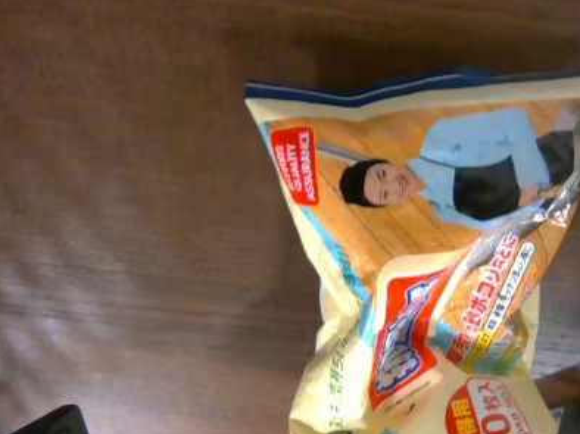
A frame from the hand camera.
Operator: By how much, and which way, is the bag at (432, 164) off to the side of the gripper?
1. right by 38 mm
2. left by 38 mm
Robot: 1
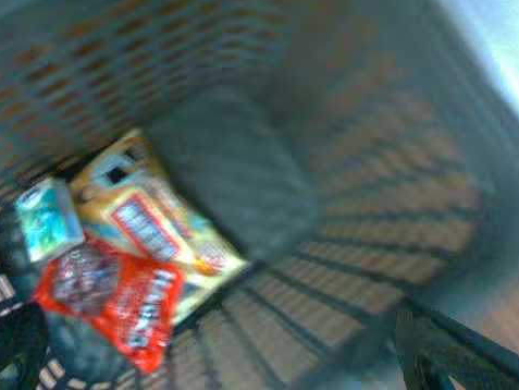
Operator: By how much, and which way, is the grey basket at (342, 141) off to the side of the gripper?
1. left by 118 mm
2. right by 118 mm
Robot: 2
